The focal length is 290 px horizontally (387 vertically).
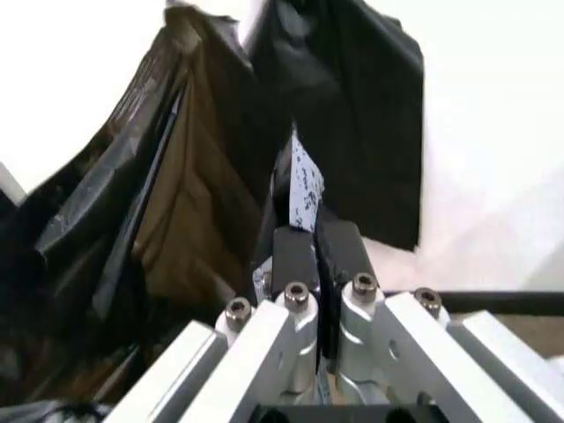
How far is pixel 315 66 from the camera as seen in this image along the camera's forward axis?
0.398m

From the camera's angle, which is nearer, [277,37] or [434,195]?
[277,37]

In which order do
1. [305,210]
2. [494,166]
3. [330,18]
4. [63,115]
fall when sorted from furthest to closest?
[63,115] → [494,166] → [330,18] → [305,210]

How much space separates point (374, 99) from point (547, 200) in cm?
32.6

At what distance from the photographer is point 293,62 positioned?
0.401 metres

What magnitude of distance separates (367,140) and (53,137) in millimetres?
636

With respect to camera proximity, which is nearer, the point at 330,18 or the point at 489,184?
the point at 330,18

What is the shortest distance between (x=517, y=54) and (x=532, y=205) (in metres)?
0.208

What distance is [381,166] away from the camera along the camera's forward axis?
1.438 ft

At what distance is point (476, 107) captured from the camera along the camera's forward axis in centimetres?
40.8

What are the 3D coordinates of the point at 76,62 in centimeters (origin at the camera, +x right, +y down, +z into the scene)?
(-35.8, -19.8, 49.9)

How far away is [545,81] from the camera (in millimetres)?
374

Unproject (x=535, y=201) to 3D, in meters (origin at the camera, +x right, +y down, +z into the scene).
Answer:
(0.415, -0.013, 0.461)

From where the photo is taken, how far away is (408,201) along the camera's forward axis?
1.489ft

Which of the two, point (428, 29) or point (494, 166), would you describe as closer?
point (428, 29)

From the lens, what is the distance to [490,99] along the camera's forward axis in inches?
15.69

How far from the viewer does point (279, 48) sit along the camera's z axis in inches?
15.52

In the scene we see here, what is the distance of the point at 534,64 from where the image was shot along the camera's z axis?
368 mm

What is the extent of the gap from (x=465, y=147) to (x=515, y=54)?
10.9cm

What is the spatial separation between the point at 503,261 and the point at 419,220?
213mm

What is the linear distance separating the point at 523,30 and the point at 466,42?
2.40 inches

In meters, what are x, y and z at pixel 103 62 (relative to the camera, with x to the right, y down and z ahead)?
(-0.303, -0.194, 0.489)

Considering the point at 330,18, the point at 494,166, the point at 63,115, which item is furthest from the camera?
the point at 63,115
